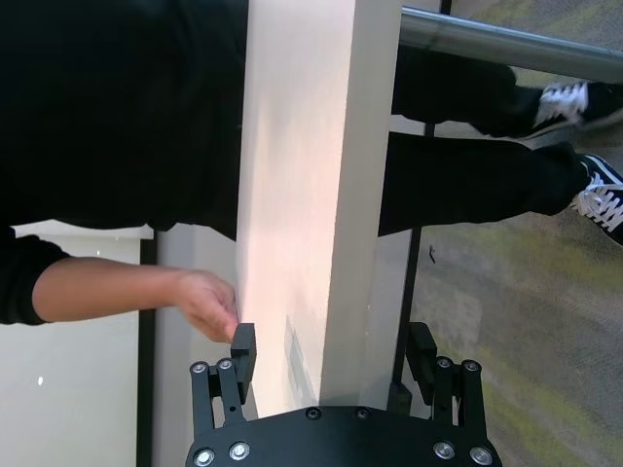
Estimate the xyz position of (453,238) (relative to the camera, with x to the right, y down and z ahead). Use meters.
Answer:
(0.505, 0.005, 1.319)

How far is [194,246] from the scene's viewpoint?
133.1 centimetres

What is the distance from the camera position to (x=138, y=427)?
1.381 metres

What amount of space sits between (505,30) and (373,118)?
0.289 metres

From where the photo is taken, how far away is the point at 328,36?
5.28 inches

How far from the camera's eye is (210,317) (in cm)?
40.2

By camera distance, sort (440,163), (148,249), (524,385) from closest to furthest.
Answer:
1. (440,163)
2. (524,385)
3. (148,249)

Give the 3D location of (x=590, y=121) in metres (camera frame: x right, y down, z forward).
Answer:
(0.597, -0.245, 0.797)

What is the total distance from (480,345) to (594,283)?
41.8 centimetres

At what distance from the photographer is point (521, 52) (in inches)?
12.85

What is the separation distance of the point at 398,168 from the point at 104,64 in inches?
17.42

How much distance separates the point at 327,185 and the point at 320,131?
23 mm

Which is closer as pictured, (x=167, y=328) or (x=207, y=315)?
(x=207, y=315)

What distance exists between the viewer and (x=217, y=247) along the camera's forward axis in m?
1.351

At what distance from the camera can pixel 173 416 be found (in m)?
1.406

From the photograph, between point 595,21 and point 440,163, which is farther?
point 595,21

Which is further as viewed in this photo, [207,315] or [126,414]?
[126,414]

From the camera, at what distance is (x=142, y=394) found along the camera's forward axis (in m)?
1.362

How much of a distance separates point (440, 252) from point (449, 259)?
5.8 centimetres

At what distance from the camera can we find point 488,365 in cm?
112.4

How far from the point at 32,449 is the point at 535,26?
2071mm

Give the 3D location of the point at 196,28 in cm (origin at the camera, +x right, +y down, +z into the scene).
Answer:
(-14.2, -26.8, 48.7)

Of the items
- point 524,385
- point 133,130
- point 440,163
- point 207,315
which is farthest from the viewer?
point 524,385
